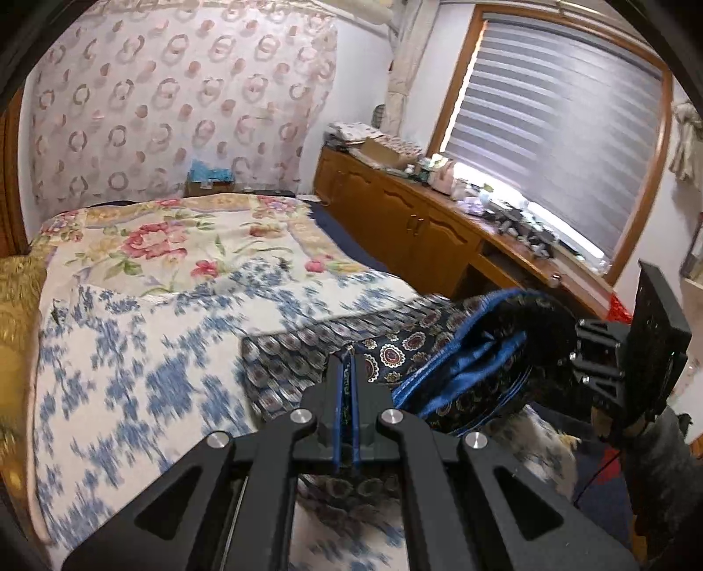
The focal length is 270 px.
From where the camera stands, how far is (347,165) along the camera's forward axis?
1828 millimetres

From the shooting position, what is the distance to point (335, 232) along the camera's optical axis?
123.8cm

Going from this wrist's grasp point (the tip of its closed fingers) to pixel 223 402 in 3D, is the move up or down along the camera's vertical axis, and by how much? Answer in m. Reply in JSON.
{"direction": "down", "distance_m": 0.065}

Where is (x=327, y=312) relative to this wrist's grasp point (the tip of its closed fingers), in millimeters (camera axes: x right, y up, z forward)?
(-28, 7, 217)

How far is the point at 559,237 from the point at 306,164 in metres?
1.93

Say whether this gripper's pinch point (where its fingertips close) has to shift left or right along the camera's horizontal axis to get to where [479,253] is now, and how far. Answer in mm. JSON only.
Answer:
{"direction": "right", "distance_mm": 631}

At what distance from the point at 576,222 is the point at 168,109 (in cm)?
258.6

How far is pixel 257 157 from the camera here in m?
1.75

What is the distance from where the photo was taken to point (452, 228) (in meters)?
1.29

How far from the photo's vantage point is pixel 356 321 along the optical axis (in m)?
0.30

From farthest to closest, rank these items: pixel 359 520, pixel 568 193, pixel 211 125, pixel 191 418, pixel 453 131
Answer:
1. pixel 453 131
2. pixel 211 125
3. pixel 568 193
4. pixel 191 418
5. pixel 359 520

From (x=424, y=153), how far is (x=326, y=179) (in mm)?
810

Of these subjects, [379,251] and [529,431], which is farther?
[379,251]

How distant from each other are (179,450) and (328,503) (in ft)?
0.41

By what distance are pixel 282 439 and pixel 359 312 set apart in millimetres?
303

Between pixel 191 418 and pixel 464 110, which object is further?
pixel 464 110

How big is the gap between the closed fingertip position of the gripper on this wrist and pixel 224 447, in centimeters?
8.0

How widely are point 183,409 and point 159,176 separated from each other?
6.216ft

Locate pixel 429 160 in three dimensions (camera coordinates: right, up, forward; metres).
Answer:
(0.565, 0.930, 1.692)

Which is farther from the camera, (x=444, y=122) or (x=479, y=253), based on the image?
(x=444, y=122)

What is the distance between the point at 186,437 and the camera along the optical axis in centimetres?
17.0

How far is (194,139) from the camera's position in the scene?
55.26 inches

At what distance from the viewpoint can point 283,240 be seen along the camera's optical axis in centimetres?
103.2

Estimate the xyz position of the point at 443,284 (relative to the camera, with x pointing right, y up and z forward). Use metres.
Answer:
(0.500, 0.037, 1.378)

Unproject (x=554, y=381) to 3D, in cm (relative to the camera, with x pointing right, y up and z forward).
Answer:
(18.8, -8.2, 18.4)

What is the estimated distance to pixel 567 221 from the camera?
1140mm

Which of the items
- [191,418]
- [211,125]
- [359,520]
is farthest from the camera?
[211,125]
